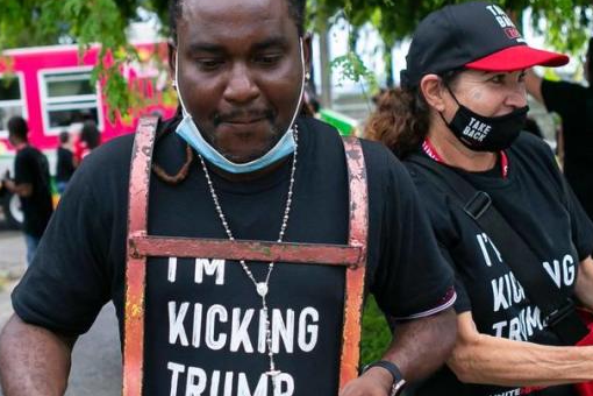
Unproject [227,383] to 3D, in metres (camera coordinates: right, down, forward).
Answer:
(-0.12, 0.33, 1.72)

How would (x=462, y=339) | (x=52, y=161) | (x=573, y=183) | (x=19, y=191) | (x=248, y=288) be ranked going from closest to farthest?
(x=248, y=288) → (x=462, y=339) → (x=573, y=183) → (x=19, y=191) → (x=52, y=161)

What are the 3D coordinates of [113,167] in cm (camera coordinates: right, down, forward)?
(-33, -5, 178)

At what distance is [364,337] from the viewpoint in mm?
6596

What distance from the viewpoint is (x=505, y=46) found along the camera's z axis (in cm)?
247

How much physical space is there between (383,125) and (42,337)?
1174 mm

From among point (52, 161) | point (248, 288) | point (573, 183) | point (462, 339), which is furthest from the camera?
point (52, 161)

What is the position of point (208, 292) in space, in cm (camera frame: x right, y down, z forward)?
(-15, 17, 172)

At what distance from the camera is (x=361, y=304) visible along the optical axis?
1.71 metres

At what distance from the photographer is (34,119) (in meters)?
16.9

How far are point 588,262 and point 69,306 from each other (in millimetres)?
1565

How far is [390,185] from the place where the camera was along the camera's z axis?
1831 mm

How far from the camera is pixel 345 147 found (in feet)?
6.06

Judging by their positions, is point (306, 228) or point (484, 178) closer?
point (306, 228)

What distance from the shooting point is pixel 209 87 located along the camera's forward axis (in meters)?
1.67

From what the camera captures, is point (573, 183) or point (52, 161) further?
point (52, 161)

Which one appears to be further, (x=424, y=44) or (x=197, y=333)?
(x=424, y=44)

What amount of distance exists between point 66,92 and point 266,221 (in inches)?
618

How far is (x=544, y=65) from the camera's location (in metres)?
2.56

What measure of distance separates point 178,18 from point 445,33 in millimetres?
983

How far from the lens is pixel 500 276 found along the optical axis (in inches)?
94.7

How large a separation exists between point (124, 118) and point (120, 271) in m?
4.59

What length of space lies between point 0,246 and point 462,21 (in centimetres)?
1442
